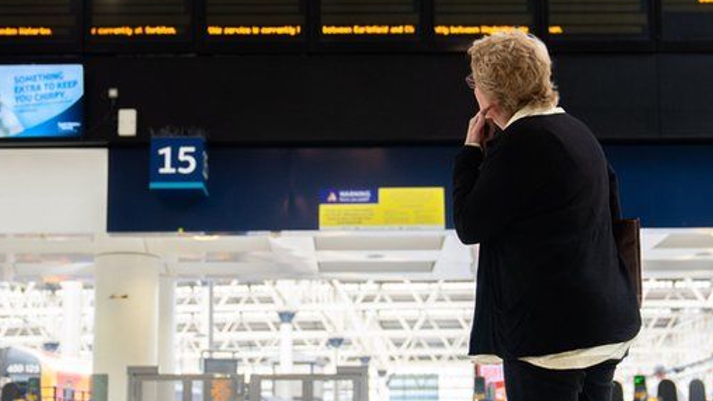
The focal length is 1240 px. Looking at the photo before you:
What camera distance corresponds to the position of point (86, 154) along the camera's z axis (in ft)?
29.7

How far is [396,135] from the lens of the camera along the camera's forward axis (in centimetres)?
887

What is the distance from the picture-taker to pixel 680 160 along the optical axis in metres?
8.96

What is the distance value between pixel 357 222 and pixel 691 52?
8.75ft

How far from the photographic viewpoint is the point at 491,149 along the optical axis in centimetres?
295

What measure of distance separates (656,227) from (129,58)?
157 inches

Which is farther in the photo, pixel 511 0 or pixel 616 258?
pixel 511 0

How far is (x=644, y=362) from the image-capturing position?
150 feet

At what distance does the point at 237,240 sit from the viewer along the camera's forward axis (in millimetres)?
10137

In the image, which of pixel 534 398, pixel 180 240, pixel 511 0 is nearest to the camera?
pixel 534 398

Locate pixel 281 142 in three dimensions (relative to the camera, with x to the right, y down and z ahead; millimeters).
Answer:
(-543, -421, 8949)

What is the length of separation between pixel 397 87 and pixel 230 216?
60.0 inches

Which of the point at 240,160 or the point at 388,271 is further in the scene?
the point at 388,271

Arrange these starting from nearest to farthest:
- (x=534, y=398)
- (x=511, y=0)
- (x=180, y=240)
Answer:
(x=534, y=398) < (x=511, y=0) < (x=180, y=240)

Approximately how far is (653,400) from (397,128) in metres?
3.68

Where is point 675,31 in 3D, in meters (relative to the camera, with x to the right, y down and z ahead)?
(2.26, -1.20, 8.75)

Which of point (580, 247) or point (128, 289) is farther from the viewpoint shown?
point (128, 289)

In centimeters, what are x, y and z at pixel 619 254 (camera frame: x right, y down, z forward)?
(65, 13, 304)

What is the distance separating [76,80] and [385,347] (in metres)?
31.8

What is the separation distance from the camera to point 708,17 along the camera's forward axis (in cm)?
877

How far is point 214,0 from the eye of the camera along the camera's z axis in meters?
8.76

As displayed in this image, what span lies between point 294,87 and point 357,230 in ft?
3.74

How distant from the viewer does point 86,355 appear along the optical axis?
117 ft
